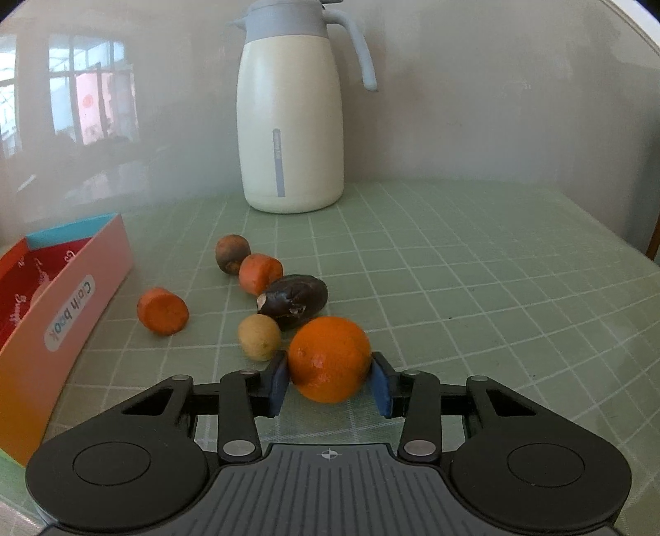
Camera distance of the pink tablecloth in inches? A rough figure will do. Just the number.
No pink tablecloth in view.

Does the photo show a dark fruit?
Yes.

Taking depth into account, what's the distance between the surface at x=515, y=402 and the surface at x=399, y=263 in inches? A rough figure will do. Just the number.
7

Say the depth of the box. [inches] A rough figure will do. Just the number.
6

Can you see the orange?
Yes.

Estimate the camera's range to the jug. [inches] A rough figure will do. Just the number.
11

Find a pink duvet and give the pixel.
Not in the image.

